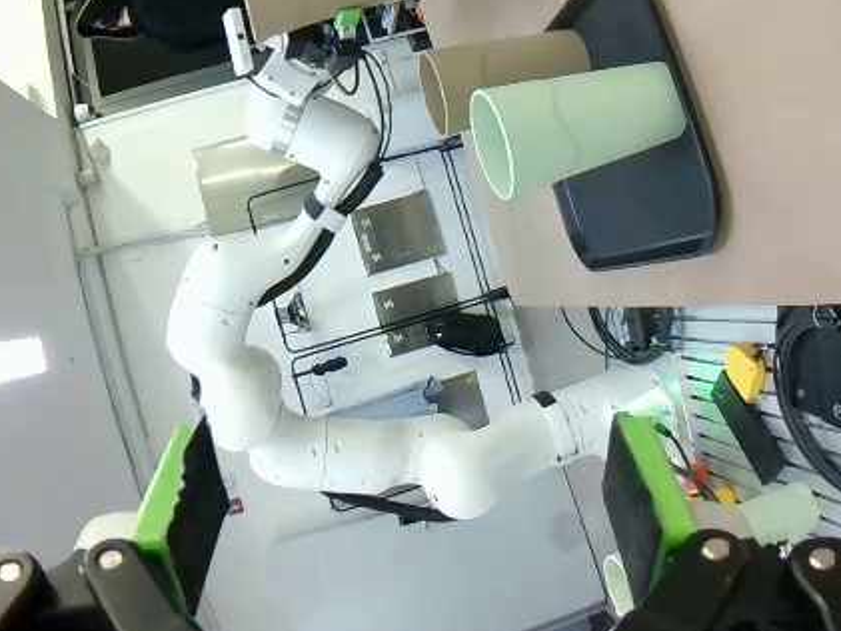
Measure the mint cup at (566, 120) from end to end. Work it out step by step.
Physical size ≈ 16.6 cm
Edges: (478, 150), (673, 85)
Size in the image = √((673 − 478)² + (150 − 85)²) = 206 px
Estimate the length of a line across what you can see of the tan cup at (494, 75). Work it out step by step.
Physical size ≈ 16.4 cm
Edges: (426, 98), (581, 46)
Size in the image = √((581 − 426)² + (98 − 46)²) = 163 px
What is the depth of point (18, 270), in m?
3.015
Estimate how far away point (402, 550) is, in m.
4.052
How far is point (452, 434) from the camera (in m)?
0.982
